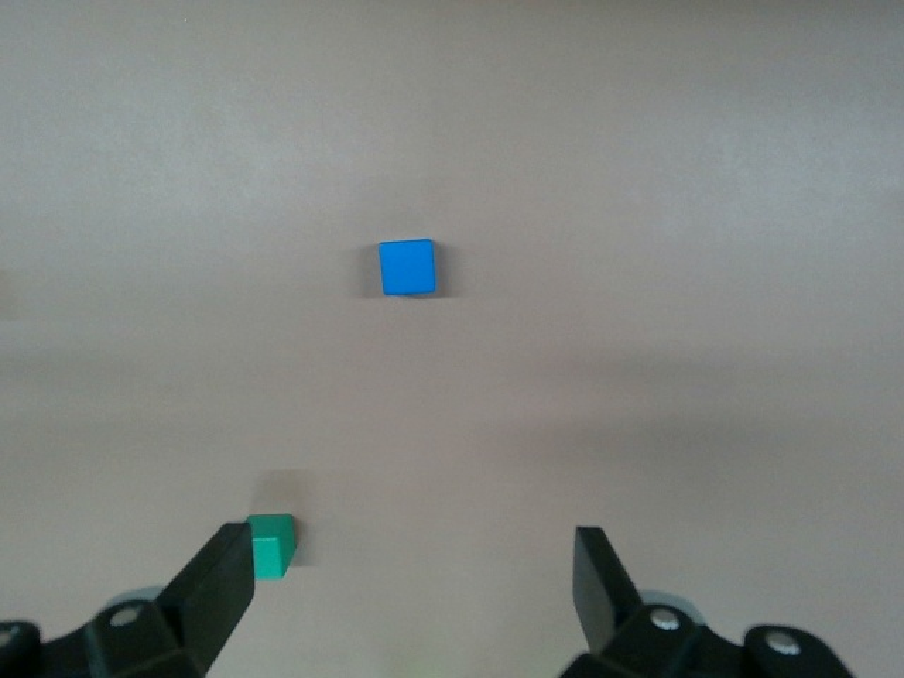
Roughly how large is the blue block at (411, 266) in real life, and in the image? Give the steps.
Real size: about 4.9 cm
Opposite edges: (381, 269), (434, 265)
Apparent size = sqrt((434 - 381)^2 + (269 - 265)^2) = 53 px
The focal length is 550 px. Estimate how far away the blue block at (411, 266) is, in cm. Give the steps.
Distance = focal length * real size / apparent size = 550 * 4.9 / 53 = 50.8 cm
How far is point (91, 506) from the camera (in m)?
0.61
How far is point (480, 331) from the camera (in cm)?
57.7
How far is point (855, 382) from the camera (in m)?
0.60
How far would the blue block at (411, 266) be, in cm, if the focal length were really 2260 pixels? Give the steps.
Distance = focal length * real size / apparent size = 2260 * 4.9 / 53 = 208.9 cm
